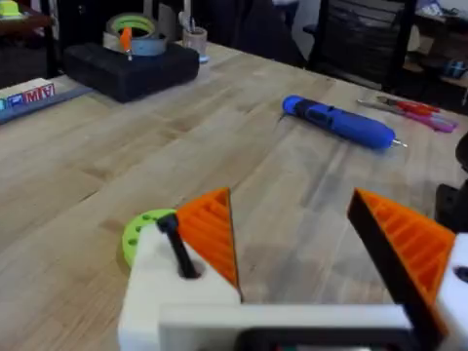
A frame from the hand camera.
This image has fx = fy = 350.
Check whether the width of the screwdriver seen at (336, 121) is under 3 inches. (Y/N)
Y.

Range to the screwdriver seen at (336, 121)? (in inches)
24.9 inches.

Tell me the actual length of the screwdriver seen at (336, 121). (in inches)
9.1 inches.

